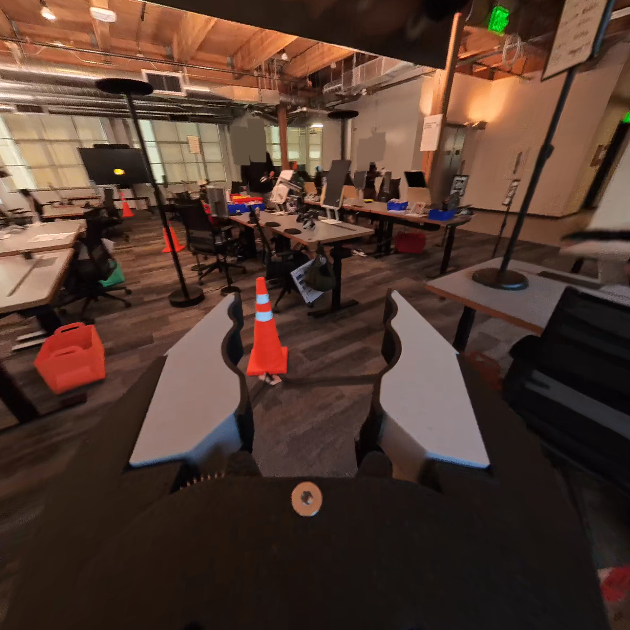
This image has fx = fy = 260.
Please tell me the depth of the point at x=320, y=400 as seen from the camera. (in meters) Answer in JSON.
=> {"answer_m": 1.73}
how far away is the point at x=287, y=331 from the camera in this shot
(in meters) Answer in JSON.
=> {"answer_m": 2.44}
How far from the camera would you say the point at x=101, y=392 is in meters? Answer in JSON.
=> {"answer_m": 1.83}
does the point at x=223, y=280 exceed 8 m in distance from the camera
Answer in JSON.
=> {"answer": false}
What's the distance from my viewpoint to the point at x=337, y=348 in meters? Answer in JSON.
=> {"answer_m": 2.21}
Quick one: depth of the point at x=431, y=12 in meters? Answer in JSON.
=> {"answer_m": 3.04}
